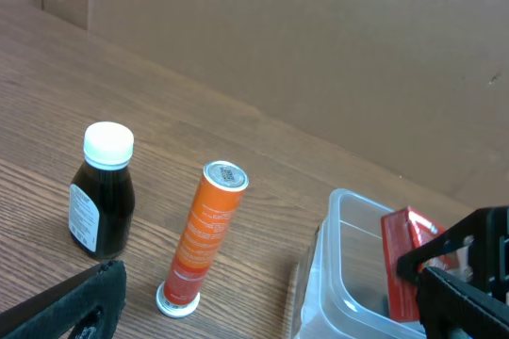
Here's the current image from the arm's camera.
Input: If I widen the canvas only on the side opposite where the white cap at 109,137 lies relative to the gripper, do I extend the right or left edge?
Output: right
Input: Suppose the image is cut down the middle and the two halves trade places. Would the part of the container at 341,302 then sit in the right-hand half?
Output: no
